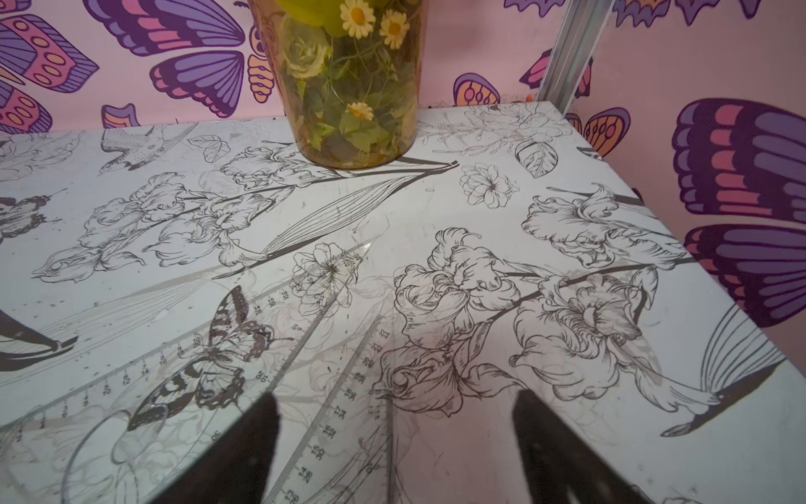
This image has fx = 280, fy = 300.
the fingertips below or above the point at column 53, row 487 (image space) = Above
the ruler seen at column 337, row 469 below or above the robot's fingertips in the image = Below
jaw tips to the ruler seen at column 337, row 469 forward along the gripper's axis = 21 mm
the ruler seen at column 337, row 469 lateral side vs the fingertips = Left
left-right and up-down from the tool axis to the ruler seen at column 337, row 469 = Left by 31 mm; down by 75 mm
